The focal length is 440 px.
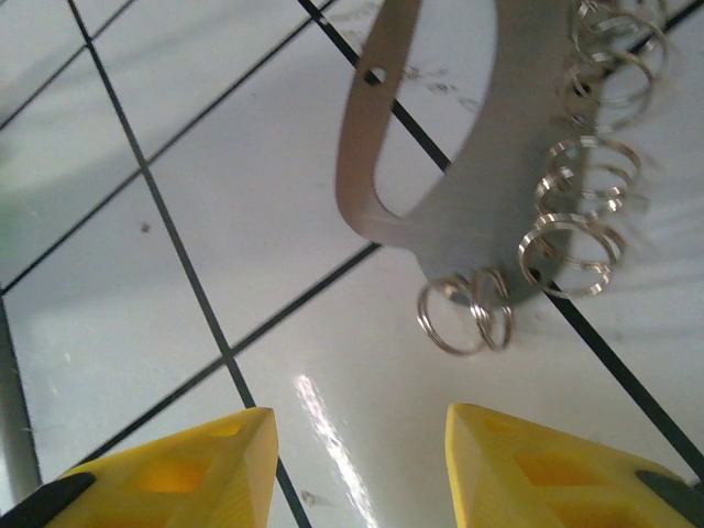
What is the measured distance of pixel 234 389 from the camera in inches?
5.99

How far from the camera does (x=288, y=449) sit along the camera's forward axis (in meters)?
0.14

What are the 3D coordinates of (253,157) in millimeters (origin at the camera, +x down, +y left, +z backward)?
(-44, 39, -173)

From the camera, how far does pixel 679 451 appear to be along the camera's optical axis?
10.4 cm

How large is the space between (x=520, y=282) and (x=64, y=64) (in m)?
0.27

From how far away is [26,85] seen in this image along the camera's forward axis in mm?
250

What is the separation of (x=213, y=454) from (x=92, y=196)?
180 millimetres

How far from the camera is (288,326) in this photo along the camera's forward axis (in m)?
0.15

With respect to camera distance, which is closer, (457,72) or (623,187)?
(623,187)

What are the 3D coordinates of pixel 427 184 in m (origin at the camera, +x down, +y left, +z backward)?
(-0.028, -0.025, -0.143)

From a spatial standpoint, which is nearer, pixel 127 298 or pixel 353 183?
pixel 353 183

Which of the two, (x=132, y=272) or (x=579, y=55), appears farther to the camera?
(x=132, y=272)

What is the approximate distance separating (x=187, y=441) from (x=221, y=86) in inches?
6.37

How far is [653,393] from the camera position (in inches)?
4.25

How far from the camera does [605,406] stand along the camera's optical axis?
111 mm

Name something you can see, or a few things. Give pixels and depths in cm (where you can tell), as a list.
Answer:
- white tiles (220,209): 17.3 cm
- grey keyring (363,165)

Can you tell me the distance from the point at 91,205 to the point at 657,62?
22.8 centimetres

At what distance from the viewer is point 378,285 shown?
141 mm
